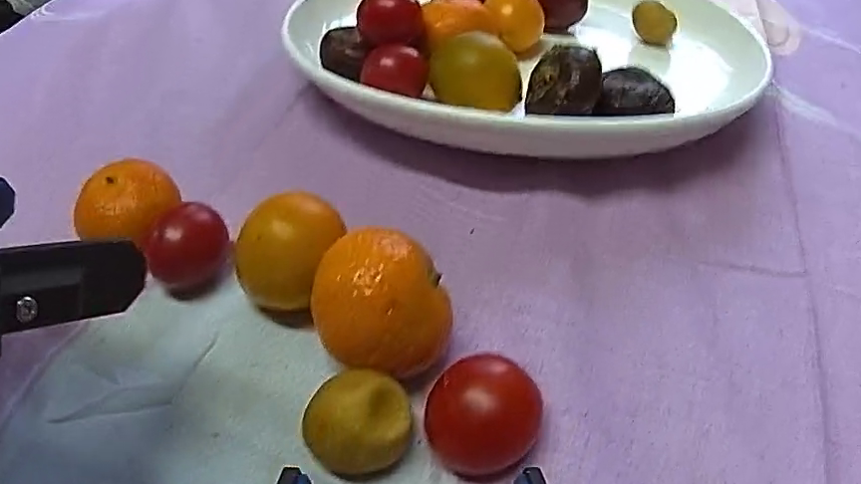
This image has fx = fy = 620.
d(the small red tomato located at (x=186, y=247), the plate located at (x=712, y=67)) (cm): 27.3
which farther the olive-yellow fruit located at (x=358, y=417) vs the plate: plate
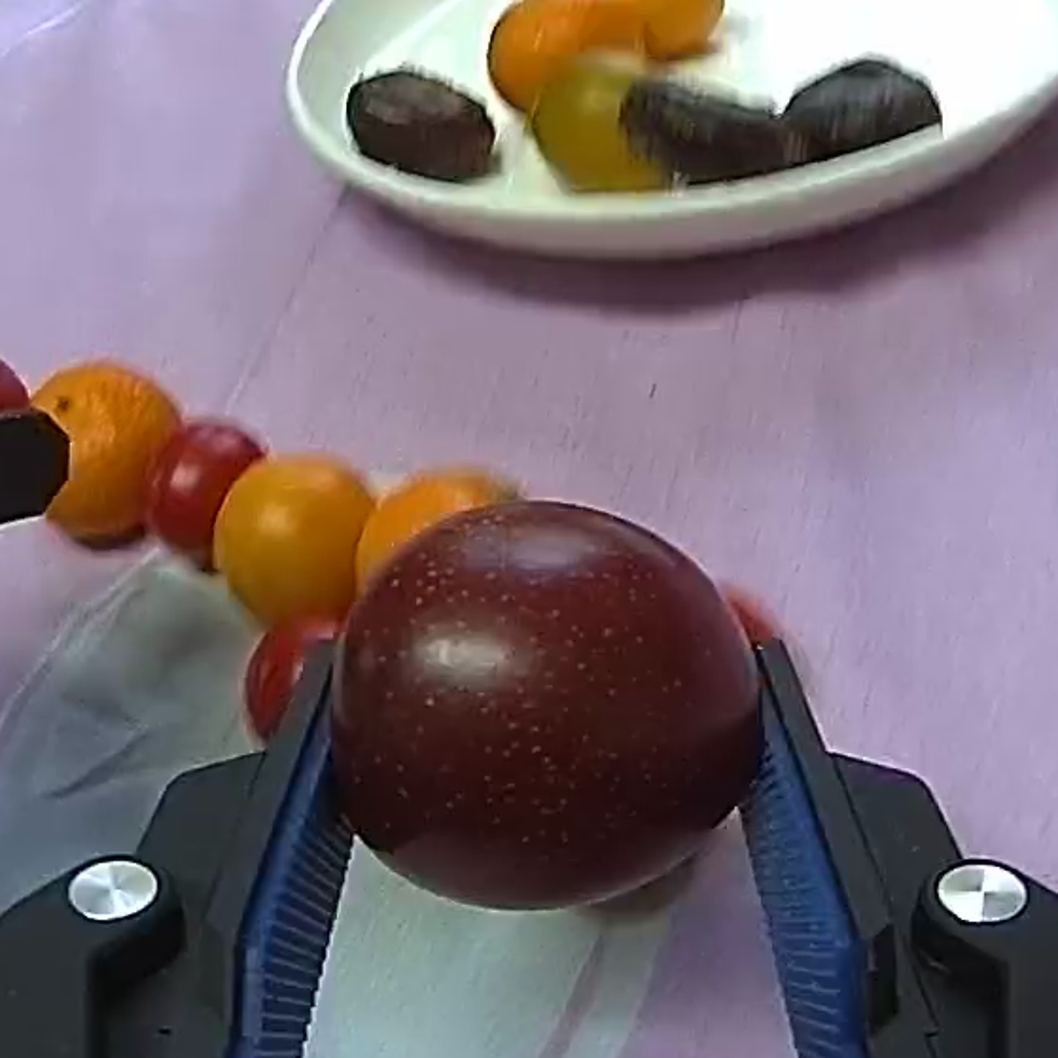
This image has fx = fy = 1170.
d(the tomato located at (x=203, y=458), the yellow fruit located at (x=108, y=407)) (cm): 3.2
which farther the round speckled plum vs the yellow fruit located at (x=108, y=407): yellow fruit
